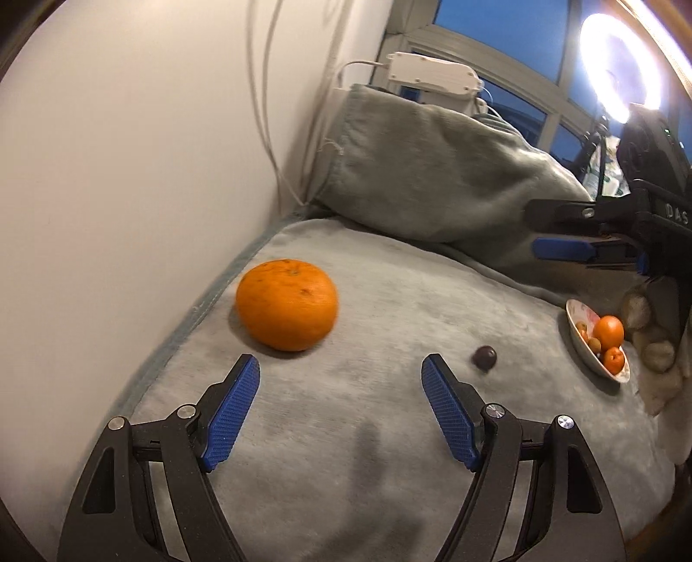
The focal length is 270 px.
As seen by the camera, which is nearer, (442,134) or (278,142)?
(278,142)

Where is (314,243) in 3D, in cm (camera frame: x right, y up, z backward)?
(-3.1, 4.9, -29.8)

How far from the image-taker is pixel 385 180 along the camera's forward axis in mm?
315

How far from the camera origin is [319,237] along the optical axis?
311 millimetres

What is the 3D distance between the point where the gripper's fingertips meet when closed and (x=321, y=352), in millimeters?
61

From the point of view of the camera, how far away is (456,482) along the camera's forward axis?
0.404 feet

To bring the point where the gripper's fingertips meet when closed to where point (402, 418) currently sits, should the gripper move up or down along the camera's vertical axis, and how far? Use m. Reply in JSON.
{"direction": "down", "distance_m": 0.052}

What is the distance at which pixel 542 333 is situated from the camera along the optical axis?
0.27 m

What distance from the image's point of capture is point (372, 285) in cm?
26.4

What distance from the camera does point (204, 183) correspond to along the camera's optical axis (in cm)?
16.3

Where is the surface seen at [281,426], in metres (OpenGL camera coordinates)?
(-0.034, -0.080, -0.136)

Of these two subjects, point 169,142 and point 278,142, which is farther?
point 278,142

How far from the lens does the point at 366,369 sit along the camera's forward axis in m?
0.18

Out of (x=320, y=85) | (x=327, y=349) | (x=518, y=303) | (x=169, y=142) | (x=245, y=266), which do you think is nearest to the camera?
(x=169, y=142)

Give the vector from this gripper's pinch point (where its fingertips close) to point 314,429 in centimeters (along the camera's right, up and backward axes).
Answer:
(-1.5, -4.9, -0.8)

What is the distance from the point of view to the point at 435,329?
238mm

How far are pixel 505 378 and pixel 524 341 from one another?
0.08 m

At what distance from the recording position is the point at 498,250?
1.148ft

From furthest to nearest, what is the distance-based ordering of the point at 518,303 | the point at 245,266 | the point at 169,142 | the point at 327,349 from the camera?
1. the point at 518,303
2. the point at 245,266
3. the point at 327,349
4. the point at 169,142

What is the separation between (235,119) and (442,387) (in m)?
0.22

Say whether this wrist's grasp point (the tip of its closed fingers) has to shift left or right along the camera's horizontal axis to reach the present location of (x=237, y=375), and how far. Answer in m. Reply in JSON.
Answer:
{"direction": "left", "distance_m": 0.041}

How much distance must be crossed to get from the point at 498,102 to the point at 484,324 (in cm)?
105.7

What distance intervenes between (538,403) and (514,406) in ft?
0.13

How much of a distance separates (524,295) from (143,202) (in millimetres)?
460

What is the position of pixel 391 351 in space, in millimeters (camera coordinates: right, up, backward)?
(40, -51, -205)

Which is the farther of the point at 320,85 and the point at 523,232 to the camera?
the point at 523,232

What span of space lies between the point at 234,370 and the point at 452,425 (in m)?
0.09
